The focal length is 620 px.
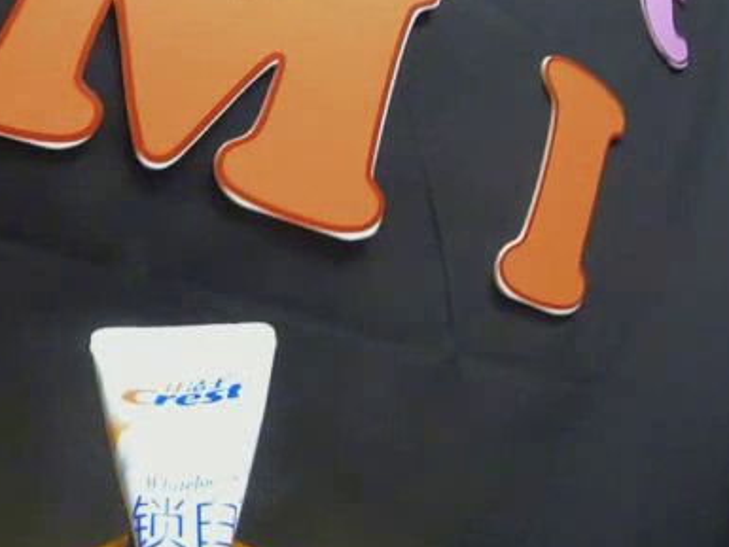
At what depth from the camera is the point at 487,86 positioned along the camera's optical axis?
2.019 ft

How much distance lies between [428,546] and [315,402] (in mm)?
290

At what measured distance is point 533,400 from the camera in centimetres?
71.0

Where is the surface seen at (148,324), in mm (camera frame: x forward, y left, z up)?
(464, 173, -47)

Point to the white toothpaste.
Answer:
(182, 485)

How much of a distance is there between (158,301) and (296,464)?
0.226m

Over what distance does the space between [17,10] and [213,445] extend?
0.420 metres

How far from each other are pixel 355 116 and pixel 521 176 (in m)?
0.224

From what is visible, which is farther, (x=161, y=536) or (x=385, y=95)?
(x=385, y=95)

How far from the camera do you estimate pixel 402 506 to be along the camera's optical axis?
0.626 meters

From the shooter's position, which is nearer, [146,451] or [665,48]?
[146,451]

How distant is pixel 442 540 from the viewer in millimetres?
670

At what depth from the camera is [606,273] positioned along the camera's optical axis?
758 mm

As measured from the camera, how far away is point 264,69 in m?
0.477

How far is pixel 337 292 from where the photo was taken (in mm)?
545

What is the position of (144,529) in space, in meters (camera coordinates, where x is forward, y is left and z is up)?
(0.108, 0.042, -0.060)

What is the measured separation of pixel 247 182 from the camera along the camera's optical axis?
48.0 cm

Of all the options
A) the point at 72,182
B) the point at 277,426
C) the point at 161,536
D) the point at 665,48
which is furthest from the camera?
the point at 665,48
